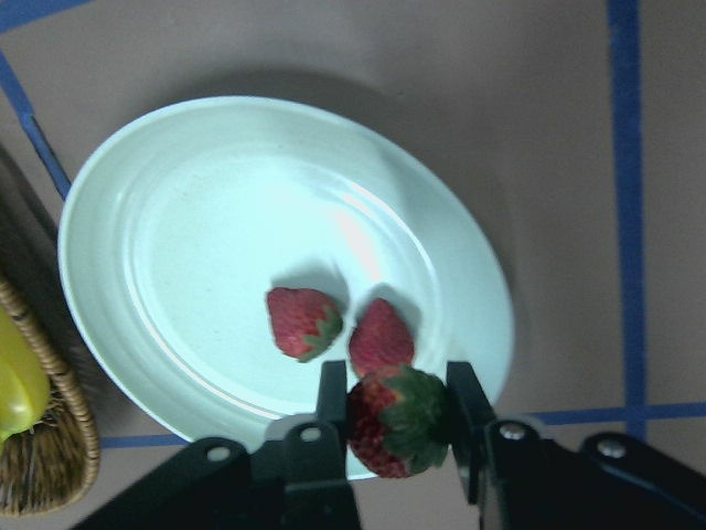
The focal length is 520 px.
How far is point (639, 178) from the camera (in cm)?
20.1
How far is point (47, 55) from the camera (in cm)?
21.3
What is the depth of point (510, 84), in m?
0.191
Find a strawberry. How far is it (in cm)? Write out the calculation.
Pixel: (305, 317)
Edge pixels: (304, 288), (304, 361)
Apparent size = 361 - 288 = 73 px
Real size ~ 3.4 cm
Distance from the camera = focal length * real size / apparent size = 520 * 3.4 / 73 = 24.2 cm
